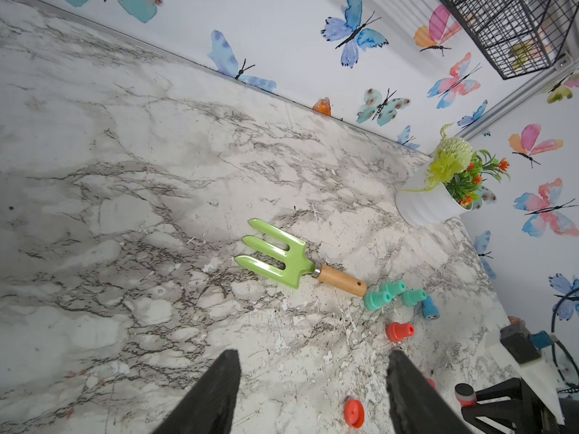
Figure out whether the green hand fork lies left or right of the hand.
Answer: Should be left.
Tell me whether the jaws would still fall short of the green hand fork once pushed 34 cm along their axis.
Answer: no
